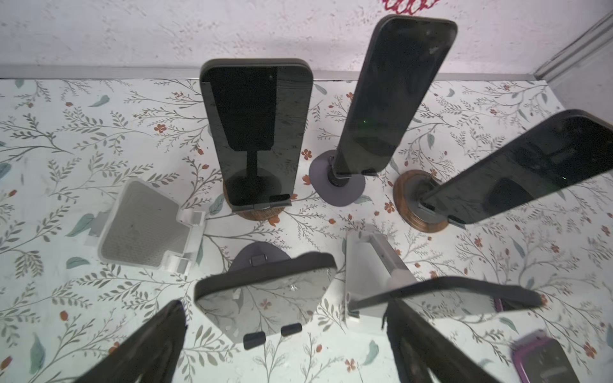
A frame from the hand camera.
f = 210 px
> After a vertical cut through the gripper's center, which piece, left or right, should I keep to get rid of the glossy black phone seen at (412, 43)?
Left.
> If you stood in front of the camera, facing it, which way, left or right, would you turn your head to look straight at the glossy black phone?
Left.
